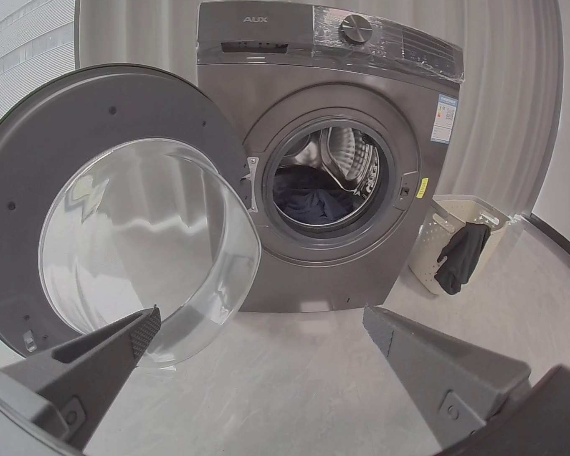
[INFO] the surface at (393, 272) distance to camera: 669 millimetres
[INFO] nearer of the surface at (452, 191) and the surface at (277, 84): the surface at (277, 84)
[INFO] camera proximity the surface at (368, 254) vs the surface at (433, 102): the surface at (433, 102)
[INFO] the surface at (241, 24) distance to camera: 272 millimetres
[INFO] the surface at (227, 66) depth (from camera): 317 millimetres
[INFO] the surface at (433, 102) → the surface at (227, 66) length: 444 millimetres
